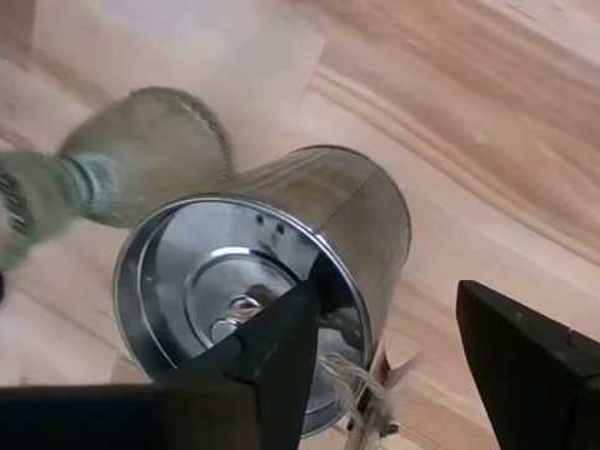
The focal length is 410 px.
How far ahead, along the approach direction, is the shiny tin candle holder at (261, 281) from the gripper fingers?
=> 5 mm.
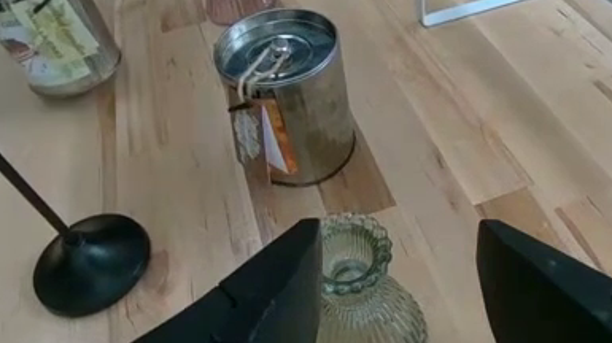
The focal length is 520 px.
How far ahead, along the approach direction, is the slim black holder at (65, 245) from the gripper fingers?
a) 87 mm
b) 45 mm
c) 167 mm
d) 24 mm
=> c)
